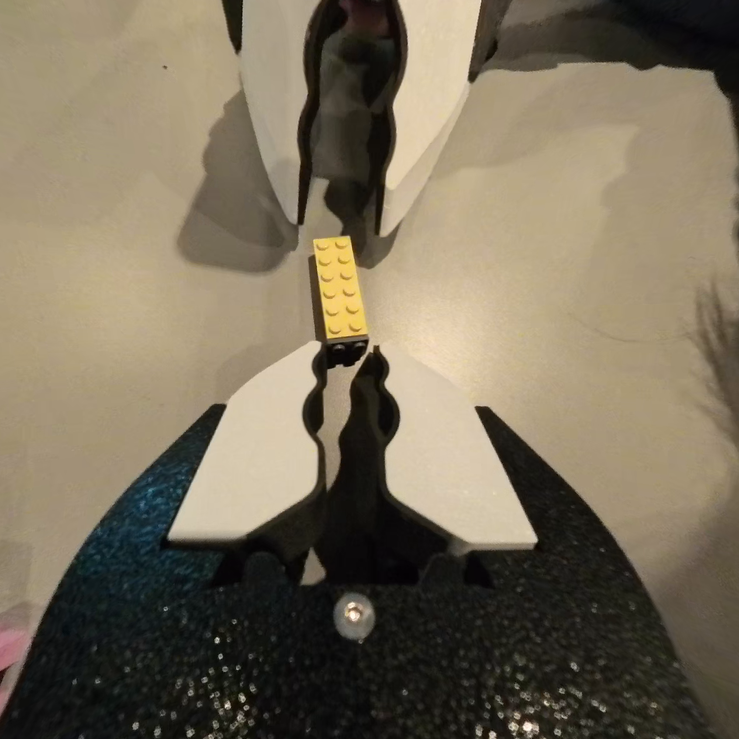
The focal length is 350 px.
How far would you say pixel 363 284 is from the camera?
158 mm

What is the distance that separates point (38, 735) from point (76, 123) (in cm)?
23.2

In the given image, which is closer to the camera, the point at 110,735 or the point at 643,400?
the point at 110,735

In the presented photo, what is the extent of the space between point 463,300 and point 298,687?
0.481 feet

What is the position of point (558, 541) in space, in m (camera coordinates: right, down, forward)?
(0.034, 0.031, 0.065)

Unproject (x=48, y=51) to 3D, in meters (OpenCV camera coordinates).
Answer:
(-0.168, -0.166, 0.176)

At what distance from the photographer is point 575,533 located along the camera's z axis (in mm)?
67

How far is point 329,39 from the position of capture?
0.649ft

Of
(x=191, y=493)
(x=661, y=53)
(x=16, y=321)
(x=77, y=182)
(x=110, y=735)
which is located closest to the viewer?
(x=110, y=735)

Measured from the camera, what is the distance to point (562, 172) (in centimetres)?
18.8

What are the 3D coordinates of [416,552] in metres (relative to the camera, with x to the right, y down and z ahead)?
(0.009, 0.037, 0.072)

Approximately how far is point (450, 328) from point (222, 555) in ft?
0.410

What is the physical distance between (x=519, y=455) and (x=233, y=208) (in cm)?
15.8

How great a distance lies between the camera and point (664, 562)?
13.8cm

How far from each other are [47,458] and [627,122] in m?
0.320

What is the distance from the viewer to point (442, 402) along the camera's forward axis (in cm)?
9.8

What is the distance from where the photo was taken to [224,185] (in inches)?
6.47

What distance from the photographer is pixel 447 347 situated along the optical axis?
15.4cm

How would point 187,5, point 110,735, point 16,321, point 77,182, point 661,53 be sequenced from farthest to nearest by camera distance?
1. point 661,53
2. point 187,5
3. point 77,182
4. point 16,321
5. point 110,735

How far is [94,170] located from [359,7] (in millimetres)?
138

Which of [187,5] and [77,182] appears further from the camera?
[187,5]

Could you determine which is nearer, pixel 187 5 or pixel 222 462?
pixel 222 462

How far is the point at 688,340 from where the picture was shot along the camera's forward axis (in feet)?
0.547
